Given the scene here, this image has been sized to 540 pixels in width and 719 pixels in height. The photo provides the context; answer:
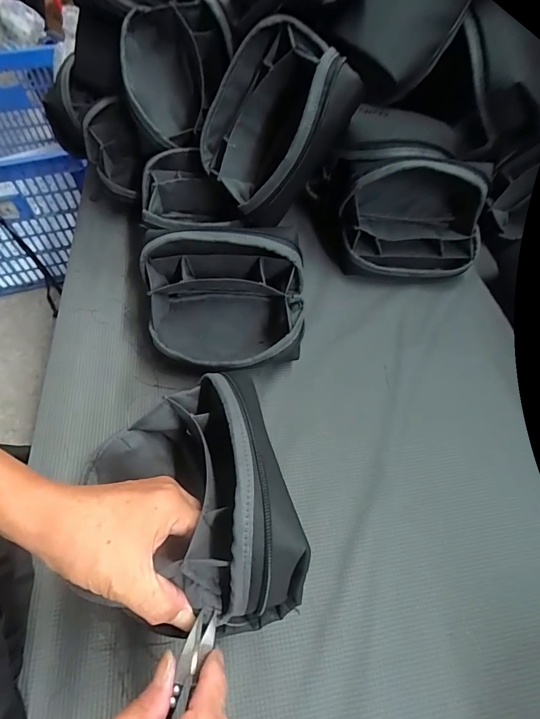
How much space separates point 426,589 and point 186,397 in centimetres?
26.4

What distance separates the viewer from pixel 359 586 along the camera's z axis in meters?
0.32

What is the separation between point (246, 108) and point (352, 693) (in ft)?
1.74

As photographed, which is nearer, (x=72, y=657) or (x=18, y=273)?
(x=72, y=657)

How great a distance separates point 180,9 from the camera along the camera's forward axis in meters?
0.46

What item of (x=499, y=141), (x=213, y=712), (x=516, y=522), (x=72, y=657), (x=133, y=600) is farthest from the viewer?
(x=499, y=141)

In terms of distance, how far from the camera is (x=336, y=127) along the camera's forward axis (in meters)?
0.35

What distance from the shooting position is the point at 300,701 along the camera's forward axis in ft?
0.90

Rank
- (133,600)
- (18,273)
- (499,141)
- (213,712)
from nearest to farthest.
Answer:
(213,712)
(133,600)
(499,141)
(18,273)

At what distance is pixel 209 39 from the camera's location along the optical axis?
0.46 m

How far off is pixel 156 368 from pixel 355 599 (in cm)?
30.0

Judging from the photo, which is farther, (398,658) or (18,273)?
(18,273)

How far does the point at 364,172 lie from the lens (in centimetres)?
40.6

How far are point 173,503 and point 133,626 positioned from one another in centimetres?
15.9

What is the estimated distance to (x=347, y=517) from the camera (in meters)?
0.34

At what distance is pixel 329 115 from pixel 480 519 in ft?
1.31

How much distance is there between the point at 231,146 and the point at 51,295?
1.60 meters

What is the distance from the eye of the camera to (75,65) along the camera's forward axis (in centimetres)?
57.1

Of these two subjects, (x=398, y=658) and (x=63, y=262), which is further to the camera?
(x=63, y=262)

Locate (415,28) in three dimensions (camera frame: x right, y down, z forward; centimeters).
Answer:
(14.7, -33.6, 37.7)

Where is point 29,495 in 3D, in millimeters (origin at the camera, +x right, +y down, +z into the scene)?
(-131, 74, 203)

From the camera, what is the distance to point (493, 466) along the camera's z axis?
1.287 feet

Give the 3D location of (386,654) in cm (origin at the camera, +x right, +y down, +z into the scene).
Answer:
(9.2, 23.3, 29.3)
